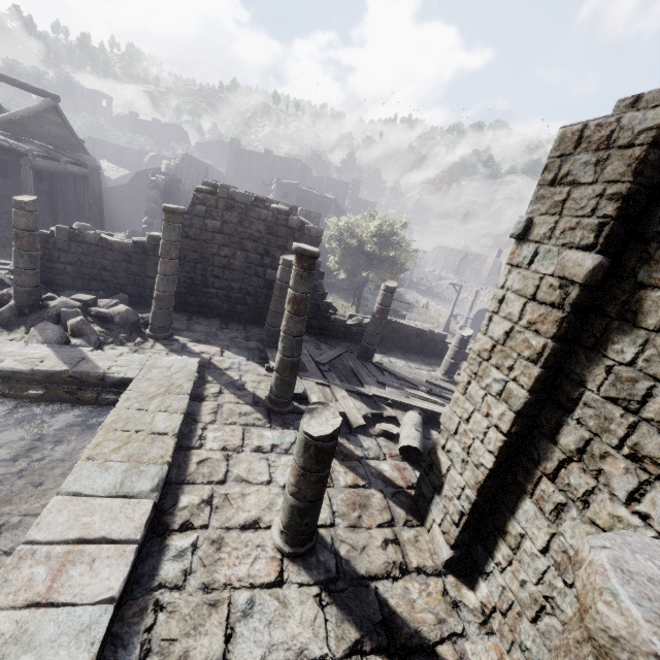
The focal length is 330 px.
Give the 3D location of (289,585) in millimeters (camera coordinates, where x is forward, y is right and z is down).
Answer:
(4422, -546, 3420)

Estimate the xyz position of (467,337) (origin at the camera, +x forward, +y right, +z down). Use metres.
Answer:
(12.75, 5.32, 0.30)

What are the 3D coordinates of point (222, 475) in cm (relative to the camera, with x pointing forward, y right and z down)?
(580, -190, 257)

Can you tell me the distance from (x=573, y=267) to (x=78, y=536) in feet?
21.9

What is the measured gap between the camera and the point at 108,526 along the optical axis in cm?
418

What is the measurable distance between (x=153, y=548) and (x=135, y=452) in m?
1.57

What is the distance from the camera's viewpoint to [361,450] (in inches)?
297

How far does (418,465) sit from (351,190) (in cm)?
5464

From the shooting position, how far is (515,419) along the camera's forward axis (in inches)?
173

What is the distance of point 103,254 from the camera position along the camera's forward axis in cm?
1150

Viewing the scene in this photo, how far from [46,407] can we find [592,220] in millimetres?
9683

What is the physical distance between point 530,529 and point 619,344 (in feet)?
8.47

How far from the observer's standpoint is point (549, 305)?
4.10 m

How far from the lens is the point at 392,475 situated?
6996mm

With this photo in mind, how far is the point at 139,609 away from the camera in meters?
3.74

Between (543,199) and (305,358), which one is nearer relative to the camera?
(543,199)

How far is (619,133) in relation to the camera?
3568 mm

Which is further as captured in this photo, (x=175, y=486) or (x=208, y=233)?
(x=208, y=233)

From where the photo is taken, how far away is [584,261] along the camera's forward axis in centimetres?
371

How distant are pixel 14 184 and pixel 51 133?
169 inches

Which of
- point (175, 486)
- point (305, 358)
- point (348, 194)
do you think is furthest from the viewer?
point (348, 194)

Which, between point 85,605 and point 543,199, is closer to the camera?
point 85,605

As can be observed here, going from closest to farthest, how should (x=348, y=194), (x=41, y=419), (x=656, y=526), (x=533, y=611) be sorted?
(x=656, y=526) → (x=533, y=611) → (x=41, y=419) → (x=348, y=194)
